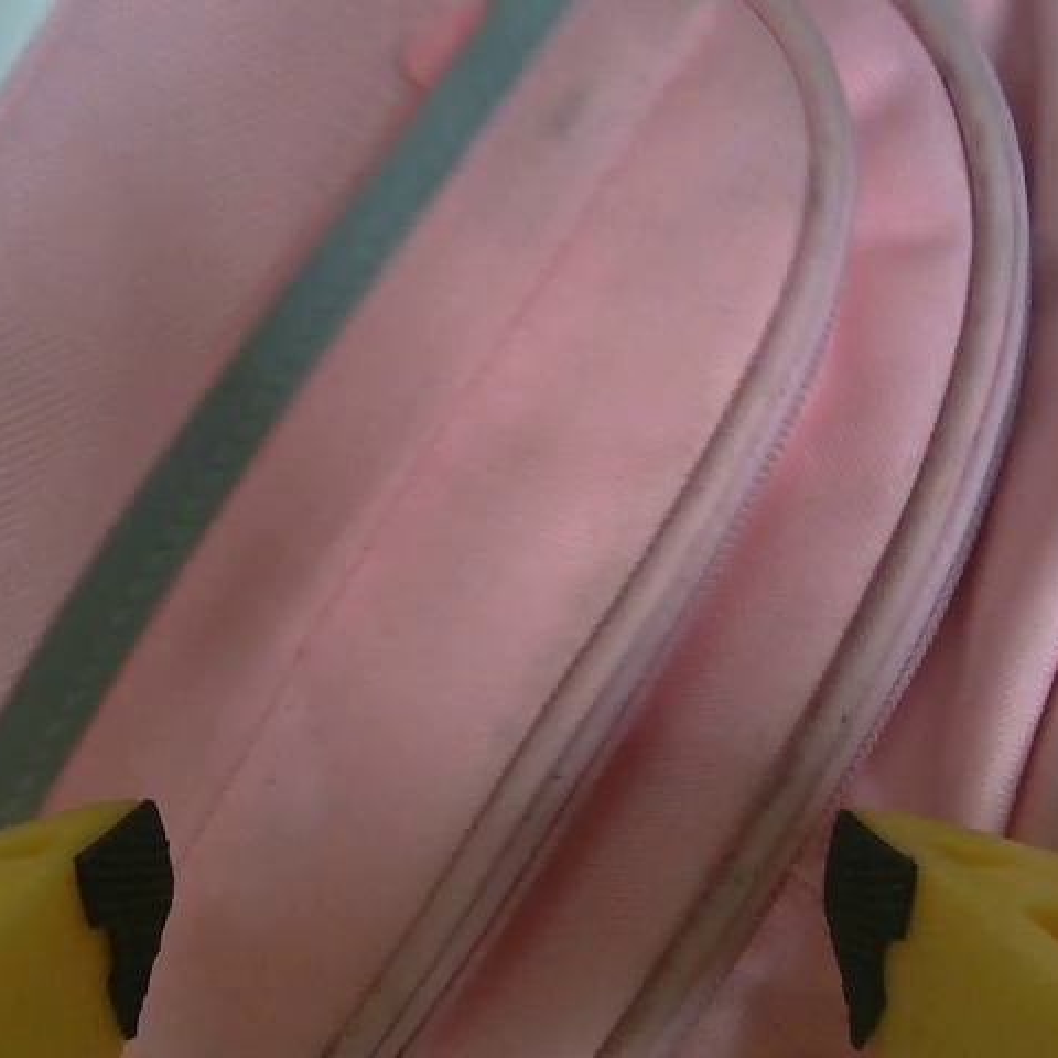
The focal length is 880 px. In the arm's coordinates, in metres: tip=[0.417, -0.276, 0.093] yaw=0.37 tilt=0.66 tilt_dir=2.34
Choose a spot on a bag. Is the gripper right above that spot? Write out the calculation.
Bag: pixel (510, 457)
Where the gripper would land: (525, 829)
Offset right in the picture ≈ -0.002 m
Offset up in the picture ≈ 0.046 m
Picture right, in the arm's axes = (cos(yaw), sin(yaw)) = (cos(0.37), sin(0.37)) = (0.932, 0.362)
Picture up, in the arm's axes = (-sin(yaw), cos(yaw)) = (-0.362, 0.932)
Move = offset right * picture right + offset up * picture up = -0.002 * (0.932, 0.362) + 0.046 * (-0.362, 0.932) = (-0.019, 0.042) m
Target = tip + move = (0.417, -0.276) + (-0.019, 0.042) = (0.398, -0.234) m
Length of the move = sqrt((-0.019)^2 + 0.042^2) = 0.046 m
Lined up (within 0.02 m)? 0.046 >= 0.02, so no
